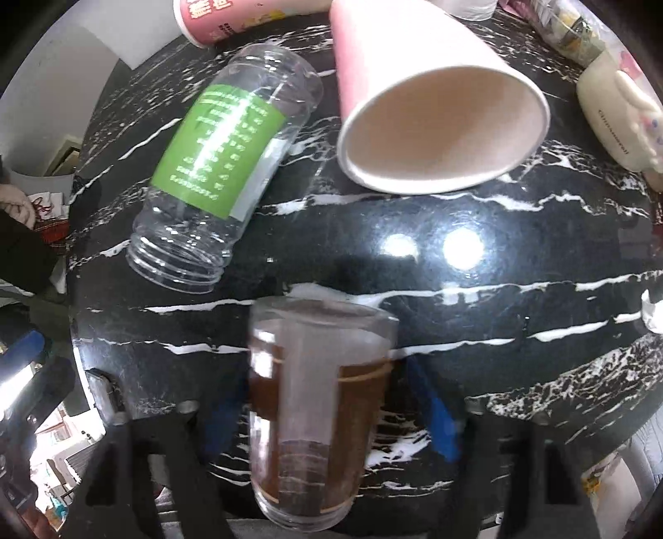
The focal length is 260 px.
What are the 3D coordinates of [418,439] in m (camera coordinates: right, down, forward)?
(0.055, 0.096, 0.132)

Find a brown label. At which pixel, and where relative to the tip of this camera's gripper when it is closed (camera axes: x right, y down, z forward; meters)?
(360, 418), offset (0.010, 0.012, -0.046)

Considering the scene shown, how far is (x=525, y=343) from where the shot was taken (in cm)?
11.8

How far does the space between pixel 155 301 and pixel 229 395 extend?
12.6 centimetres

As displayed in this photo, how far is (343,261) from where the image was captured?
0.445ft

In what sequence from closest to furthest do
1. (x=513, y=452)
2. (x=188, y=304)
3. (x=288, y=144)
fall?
(x=513, y=452) < (x=288, y=144) < (x=188, y=304)

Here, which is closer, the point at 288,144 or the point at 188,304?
the point at 288,144

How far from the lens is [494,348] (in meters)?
0.12

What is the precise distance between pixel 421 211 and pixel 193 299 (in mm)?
152

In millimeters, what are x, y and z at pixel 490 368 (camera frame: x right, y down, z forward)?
(95, 49, 123)

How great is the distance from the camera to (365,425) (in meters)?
0.09

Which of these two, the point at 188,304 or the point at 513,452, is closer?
the point at 513,452

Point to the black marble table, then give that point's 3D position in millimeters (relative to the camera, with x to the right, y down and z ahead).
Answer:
(518, 290), at (109, 3, 118)

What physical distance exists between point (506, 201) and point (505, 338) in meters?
0.08

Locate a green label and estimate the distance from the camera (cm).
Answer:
[223,162], 9.1 cm

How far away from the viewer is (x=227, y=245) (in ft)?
0.38

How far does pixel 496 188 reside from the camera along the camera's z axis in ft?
0.39

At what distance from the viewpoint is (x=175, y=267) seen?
104 millimetres

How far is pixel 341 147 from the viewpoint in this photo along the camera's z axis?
0.08m

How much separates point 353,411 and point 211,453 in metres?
0.05

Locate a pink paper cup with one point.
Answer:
[431,104]
